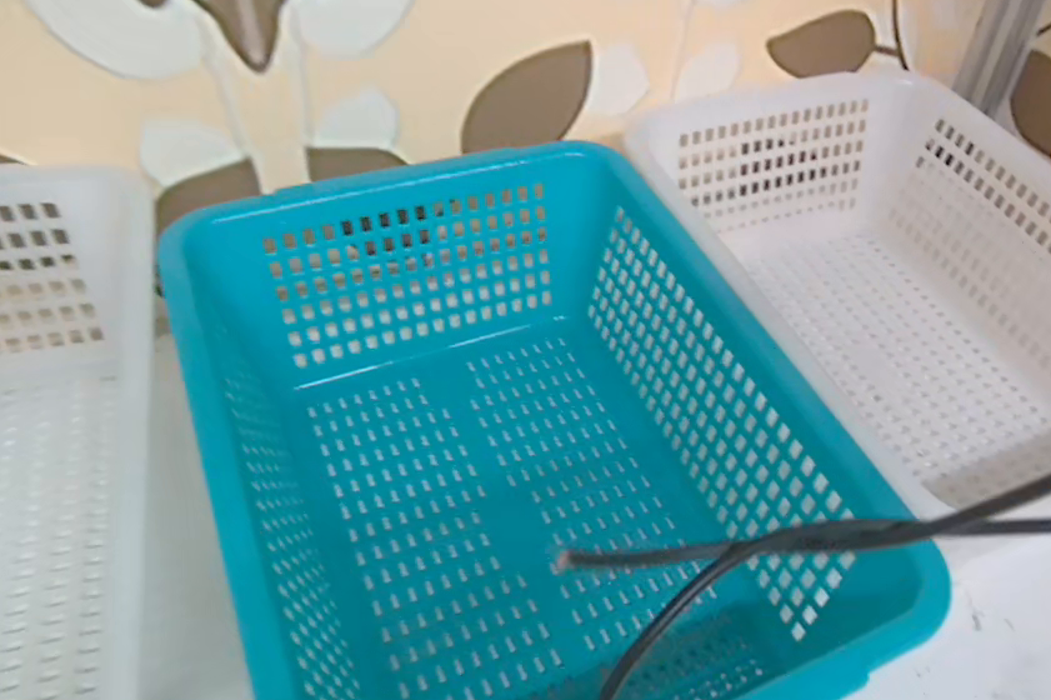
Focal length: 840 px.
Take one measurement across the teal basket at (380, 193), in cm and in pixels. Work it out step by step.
Actual span ≈ 26.3 cm
Edges: (227, 578), (844, 426)
Span in pixels = √((844 − 227)² + (578 − 426)²) = 635 px
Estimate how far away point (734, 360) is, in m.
0.429
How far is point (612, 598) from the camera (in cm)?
43.5
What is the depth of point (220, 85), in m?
0.481
